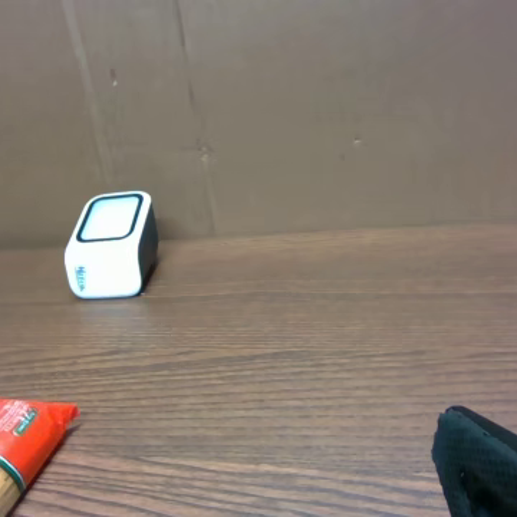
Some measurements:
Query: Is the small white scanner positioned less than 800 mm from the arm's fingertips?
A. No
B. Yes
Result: B.
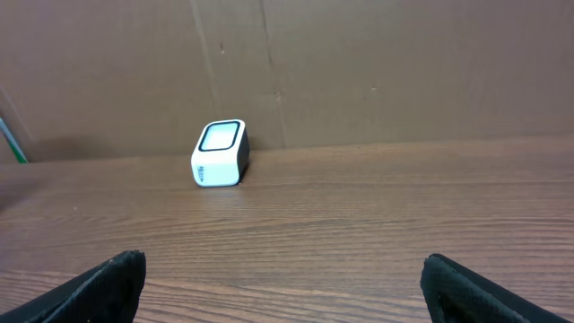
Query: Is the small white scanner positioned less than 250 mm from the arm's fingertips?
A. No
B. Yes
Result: A.
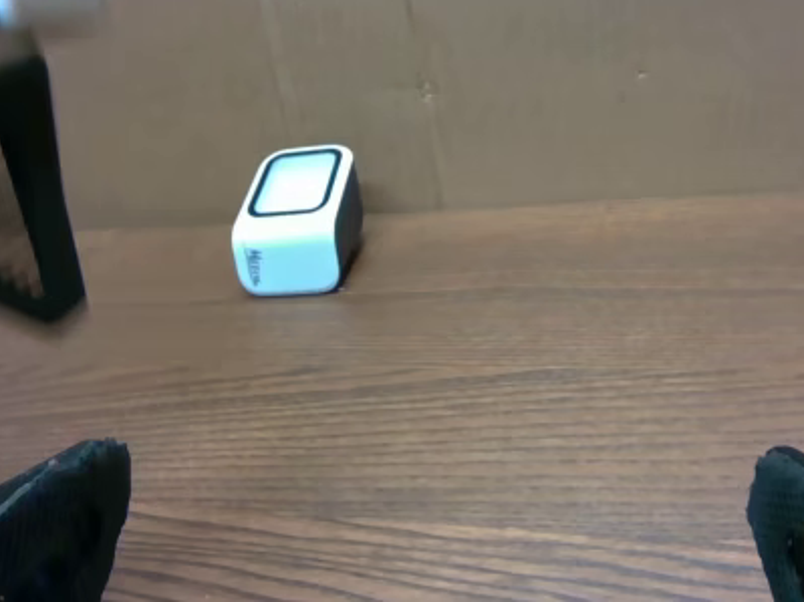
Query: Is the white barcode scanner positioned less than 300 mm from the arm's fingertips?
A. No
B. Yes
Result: A.
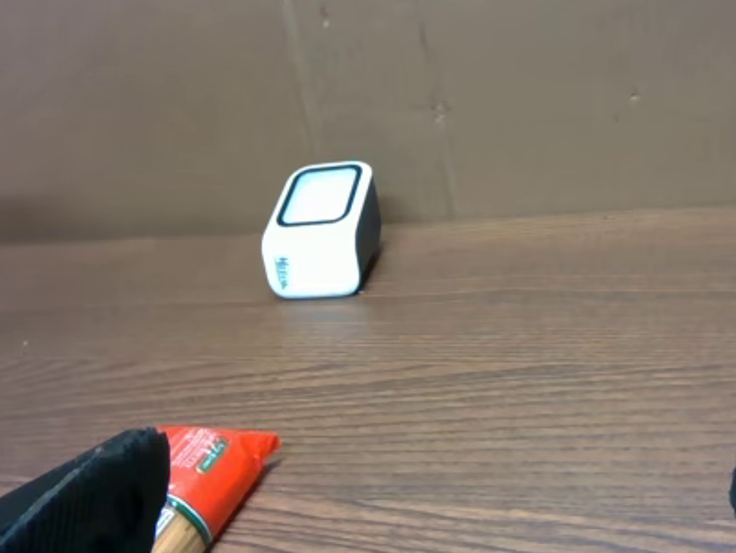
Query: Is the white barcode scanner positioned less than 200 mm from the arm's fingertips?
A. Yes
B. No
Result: B.
